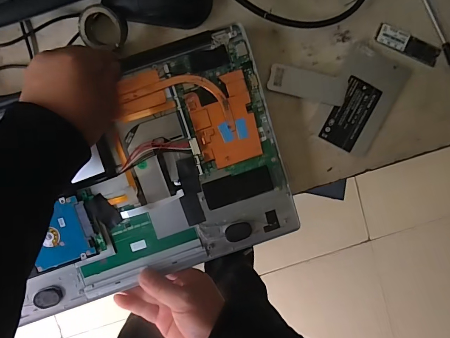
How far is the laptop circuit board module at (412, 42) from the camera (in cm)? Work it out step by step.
Edges: (377, 30), (437, 57)
Physical size ≈ 7.5 cm
Apparent size = √((437 - 377)² + (57 - 30)²) = 66 px
Focal length ≈ 330 px
Depth = focal length × physical size / apparent size = 330 × 7.5 / 66 = 37.5 cm
